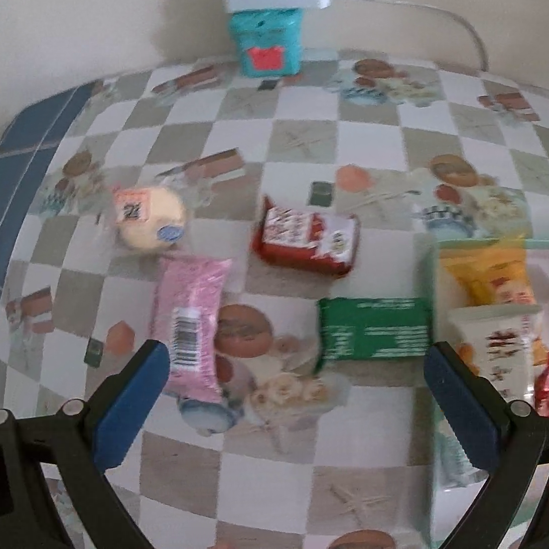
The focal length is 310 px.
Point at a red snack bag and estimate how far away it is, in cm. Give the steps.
Position in the image: (303, 239)
Endpoints: (256, 227), (356, 249)
Apparent size = √((356 - 256)² + (249 - 227)²) = 102 px
Physical size ≈ 7.3 cm
Distance = focal length × physical size / apparent size = 310 × 7.3 / 102 = 22.2 cm
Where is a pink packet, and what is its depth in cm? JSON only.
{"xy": [187, 300], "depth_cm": 19.3}
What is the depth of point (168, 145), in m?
0.30
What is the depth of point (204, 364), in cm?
18.4
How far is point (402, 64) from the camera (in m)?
0.33
